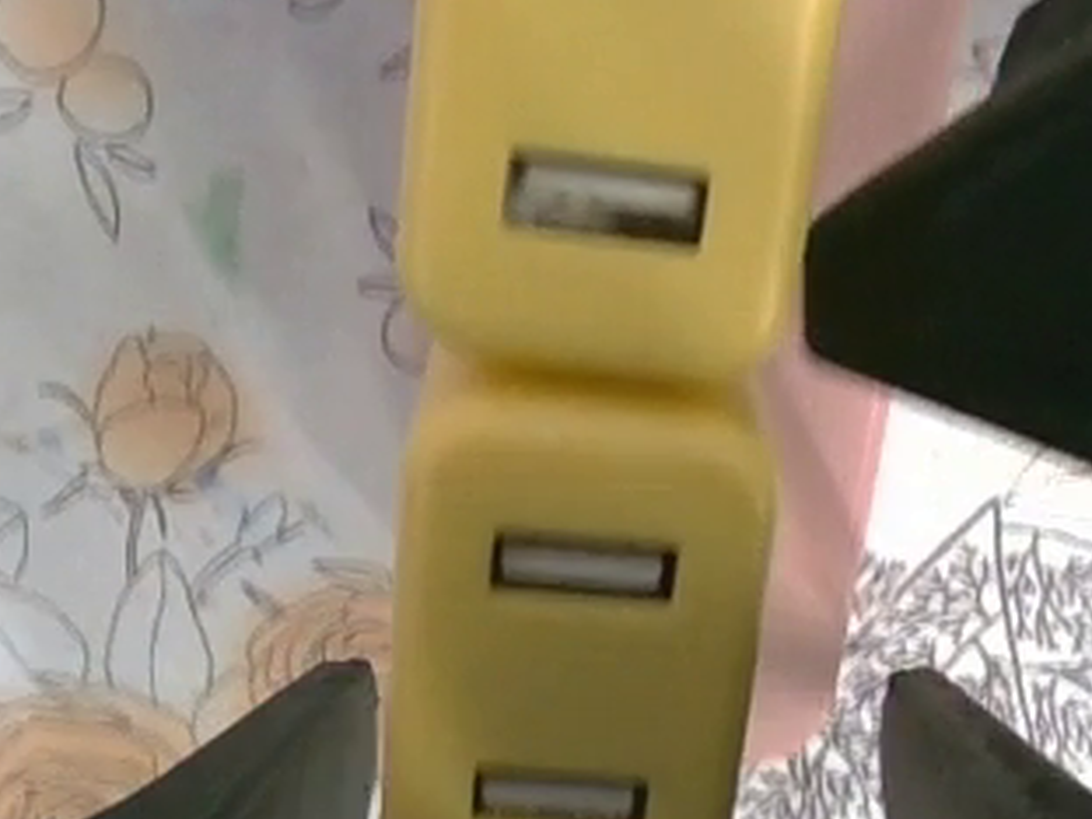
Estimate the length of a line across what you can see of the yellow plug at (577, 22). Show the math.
True size ≈ 2.5 cm
Edges: (420, 0), (832, 59)
Size in the image = √((832 − 420)² + (59 − 0)²) = 416 px
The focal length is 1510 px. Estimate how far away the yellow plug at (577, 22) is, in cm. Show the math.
Distance = focal length × true size / size in the image = 1510 × 2.5 / 416 = 9.1 cm
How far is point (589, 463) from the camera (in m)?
0.098
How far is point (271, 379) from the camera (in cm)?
17.1
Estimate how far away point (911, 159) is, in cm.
9.8
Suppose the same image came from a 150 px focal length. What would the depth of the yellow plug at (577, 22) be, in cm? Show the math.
Distance = focal length × true size / size in the image = 150 × 2.5 / 416 = 0.9 cm
